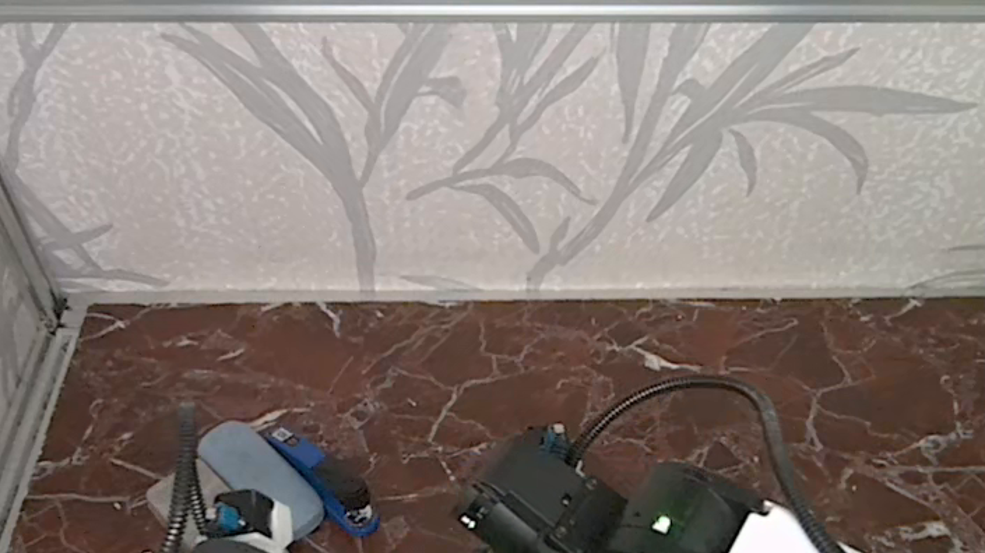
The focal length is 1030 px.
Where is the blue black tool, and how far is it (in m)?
(344, 496), 1.012 m
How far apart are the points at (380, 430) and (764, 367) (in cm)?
44.4
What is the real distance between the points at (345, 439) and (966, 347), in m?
0.723
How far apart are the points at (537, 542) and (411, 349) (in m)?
0.644
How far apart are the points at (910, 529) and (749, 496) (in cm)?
59.6
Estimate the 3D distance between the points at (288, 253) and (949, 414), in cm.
78.1
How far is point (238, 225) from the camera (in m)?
1.203
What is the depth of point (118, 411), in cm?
114.0
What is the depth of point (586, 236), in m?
1.229
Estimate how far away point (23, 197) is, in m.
1.159
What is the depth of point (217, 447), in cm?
107.0
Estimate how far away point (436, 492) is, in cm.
107.0
